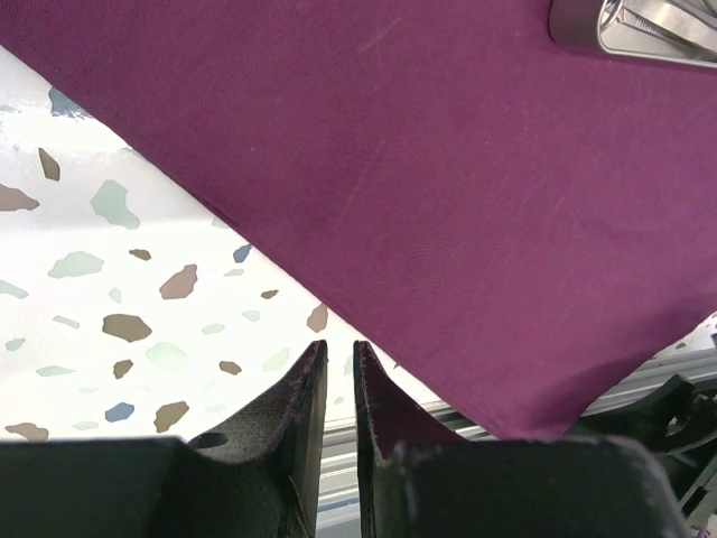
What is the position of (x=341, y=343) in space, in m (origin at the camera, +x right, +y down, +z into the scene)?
(-0.014, 0.041, 0.256)

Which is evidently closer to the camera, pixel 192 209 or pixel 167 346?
pixel 192 209

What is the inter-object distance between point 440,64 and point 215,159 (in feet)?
0.34

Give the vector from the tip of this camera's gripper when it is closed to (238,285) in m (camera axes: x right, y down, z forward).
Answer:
(-0.054, -0.018, 0.064)

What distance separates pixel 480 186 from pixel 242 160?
0.391ft

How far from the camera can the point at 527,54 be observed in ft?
0.64

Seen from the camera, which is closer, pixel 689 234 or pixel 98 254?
pixel 98 254

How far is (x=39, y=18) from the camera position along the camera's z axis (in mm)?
135

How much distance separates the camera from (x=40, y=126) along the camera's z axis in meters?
0.15

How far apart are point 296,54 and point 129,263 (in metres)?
0.11

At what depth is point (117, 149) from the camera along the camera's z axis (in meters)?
0.16

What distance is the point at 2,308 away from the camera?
180 mm

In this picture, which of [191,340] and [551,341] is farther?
[551,341]

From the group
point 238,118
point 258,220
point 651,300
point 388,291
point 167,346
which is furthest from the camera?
point 651,300

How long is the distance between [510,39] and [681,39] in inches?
3.69

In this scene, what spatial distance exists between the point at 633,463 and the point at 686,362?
1.628 feet

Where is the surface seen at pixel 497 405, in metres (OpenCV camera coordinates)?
(0.105, 0.105, 0.345)

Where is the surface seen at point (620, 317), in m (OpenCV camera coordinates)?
(0.197, 0.035, 0.336)

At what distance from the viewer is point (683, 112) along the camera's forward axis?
24.5 cm

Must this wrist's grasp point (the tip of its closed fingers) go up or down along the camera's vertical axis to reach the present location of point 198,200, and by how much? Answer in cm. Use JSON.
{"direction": "up", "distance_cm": 5.5}

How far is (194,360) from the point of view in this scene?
0.23m

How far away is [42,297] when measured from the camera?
183 mm

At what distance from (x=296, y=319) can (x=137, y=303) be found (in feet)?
0.25

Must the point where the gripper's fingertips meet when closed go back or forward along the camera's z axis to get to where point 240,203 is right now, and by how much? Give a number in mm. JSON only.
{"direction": "forward", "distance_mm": 40}

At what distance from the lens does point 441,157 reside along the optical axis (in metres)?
0.21

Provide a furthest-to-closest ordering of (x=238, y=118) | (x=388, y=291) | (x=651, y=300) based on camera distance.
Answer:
(x=651, y=300) > (x=388, y=291) > (x=238, y=118)

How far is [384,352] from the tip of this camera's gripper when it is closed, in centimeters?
12.7
